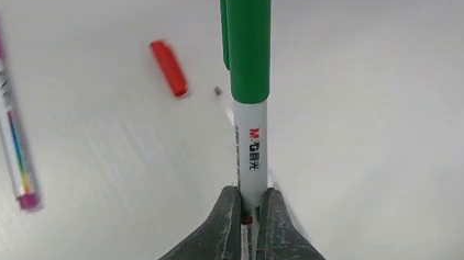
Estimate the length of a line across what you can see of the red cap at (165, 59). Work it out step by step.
Real span ≈ 4.3 cm
Endpoints: (156, 40), (183, 93)
Apparent span = √((183 - 156)² + (93 - 40)²) = 59 px
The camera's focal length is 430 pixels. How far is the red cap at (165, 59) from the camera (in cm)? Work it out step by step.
Distance = focal length × real span / apparent span = 430 × 4.3 / 59 = 31.3 cm
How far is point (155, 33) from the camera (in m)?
0.317
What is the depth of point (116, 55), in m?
0.304
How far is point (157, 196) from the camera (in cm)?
28.4
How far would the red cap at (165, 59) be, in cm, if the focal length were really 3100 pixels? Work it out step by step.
Distance = focal length × real span / apparent span = 3100 × 4.3 / 59 = 225.9 cm
